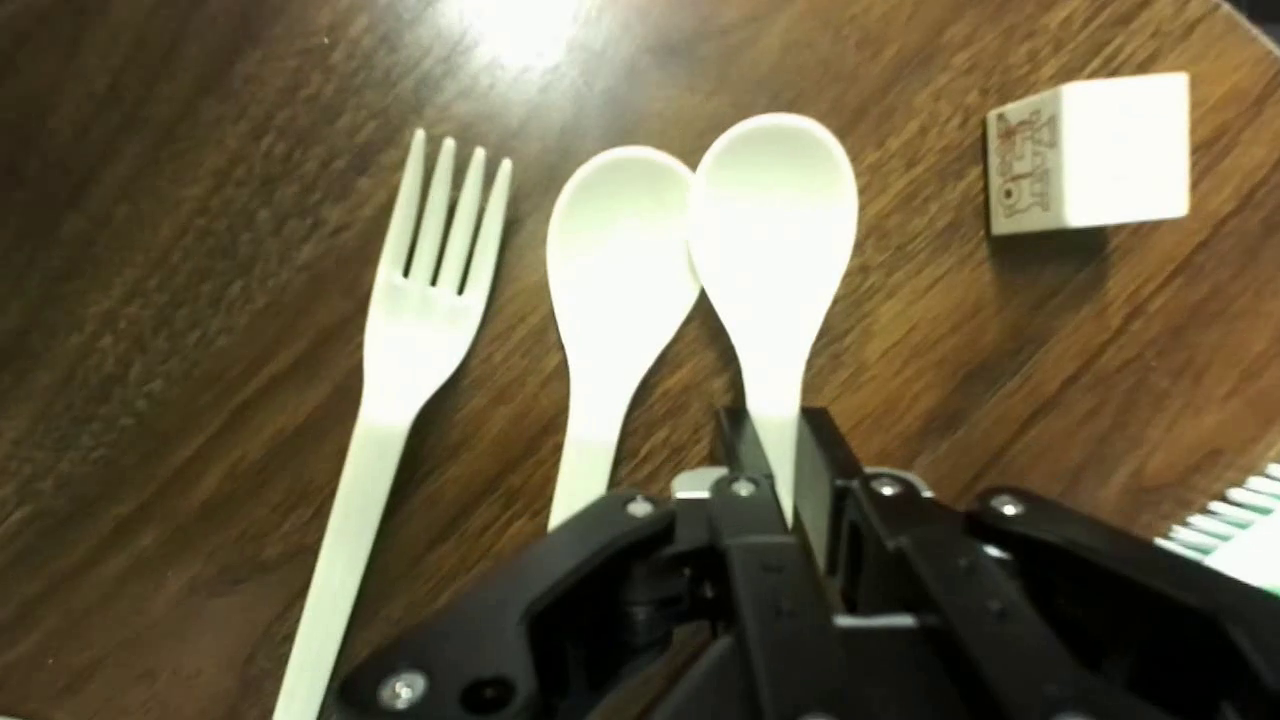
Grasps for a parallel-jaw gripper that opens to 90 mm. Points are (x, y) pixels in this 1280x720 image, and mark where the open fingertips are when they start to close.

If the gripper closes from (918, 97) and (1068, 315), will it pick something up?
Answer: No

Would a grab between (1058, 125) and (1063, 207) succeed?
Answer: No

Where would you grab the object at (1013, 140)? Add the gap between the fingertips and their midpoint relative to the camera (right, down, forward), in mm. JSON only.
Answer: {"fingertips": [[1058, 64], [1063, 265]], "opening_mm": 49, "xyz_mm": [103, -49, 181]}

